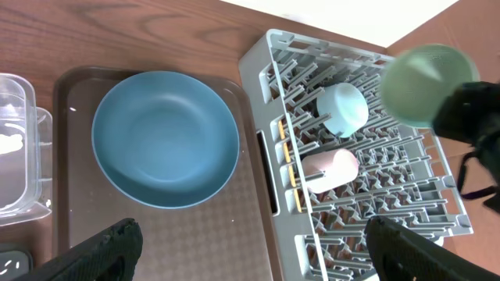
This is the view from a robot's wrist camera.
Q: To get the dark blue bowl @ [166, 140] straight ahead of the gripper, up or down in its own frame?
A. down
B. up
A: A
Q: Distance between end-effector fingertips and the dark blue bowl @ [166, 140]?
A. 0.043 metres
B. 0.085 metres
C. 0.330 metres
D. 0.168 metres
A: C
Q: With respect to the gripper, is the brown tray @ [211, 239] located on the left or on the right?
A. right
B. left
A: B
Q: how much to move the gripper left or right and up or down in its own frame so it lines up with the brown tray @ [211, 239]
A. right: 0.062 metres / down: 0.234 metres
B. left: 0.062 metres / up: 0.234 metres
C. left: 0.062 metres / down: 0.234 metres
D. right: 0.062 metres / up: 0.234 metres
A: C
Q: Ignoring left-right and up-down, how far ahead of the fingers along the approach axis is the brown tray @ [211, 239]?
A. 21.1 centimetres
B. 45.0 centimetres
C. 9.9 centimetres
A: A
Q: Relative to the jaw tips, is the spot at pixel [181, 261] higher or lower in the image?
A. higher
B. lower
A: B
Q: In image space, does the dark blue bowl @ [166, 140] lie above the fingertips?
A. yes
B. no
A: A
